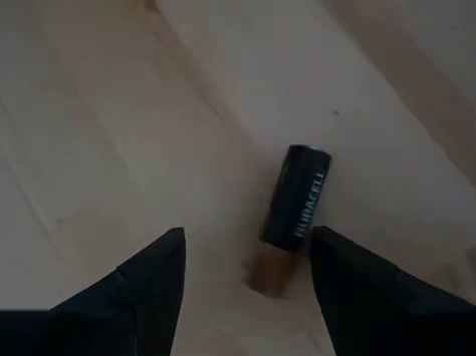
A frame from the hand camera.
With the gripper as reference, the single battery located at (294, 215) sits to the right.
